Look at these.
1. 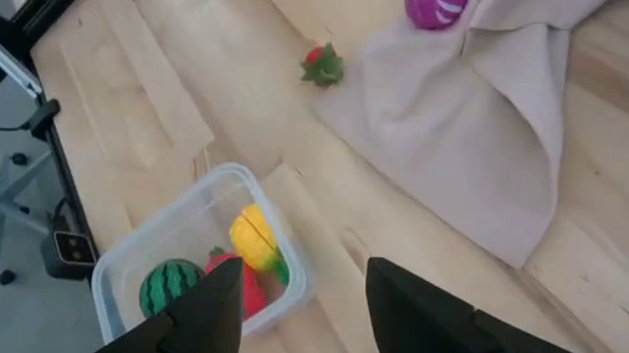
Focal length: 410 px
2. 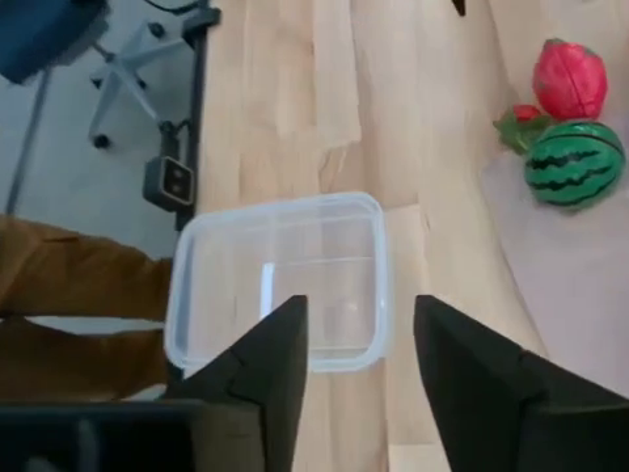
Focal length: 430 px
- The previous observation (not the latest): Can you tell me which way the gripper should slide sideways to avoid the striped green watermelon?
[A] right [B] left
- A
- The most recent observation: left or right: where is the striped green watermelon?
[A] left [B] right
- B
